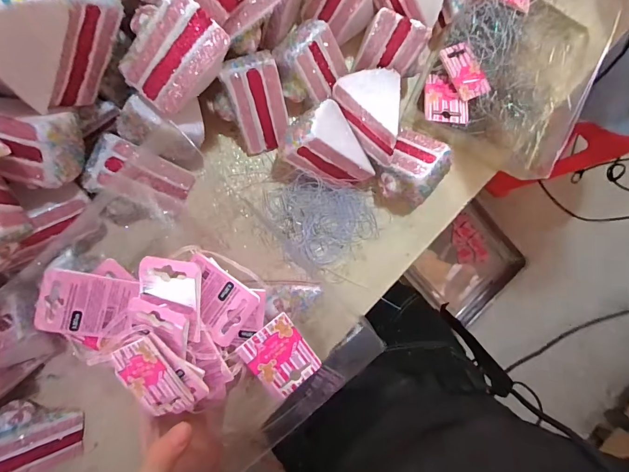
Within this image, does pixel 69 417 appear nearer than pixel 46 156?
No

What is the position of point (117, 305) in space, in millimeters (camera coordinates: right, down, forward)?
(-141, 50, 261)

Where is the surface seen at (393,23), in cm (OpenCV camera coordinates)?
(6.8, -18.3, 31.3)

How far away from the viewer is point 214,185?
1.233 ft

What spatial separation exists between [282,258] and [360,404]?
201 millimetres

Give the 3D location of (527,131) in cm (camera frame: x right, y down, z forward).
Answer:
(24.6, -12.0, 42.1)

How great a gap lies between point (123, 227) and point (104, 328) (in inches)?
5.53

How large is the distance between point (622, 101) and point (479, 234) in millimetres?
607

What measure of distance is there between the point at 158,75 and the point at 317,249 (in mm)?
217

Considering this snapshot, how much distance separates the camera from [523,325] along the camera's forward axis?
3.755ft

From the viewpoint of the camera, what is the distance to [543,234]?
1.113m

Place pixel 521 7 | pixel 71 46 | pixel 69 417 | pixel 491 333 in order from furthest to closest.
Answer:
pixel 491 333 → pixel 521 7 → pixel 69 417 → pixel 71 46

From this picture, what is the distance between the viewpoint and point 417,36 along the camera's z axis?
0.318 meters

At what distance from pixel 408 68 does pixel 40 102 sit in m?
0.303

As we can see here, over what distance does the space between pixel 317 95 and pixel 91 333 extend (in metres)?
0.280

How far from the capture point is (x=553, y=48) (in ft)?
1.385

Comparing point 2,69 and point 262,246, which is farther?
point 262,246

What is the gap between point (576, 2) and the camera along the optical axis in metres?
0.426

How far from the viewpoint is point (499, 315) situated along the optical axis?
116.0cm

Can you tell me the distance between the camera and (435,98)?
0.382 m

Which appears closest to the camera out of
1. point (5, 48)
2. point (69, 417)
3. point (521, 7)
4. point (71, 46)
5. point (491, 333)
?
point (5, 48)

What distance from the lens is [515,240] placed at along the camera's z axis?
3.723 ft

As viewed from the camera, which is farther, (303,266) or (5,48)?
(303,266)
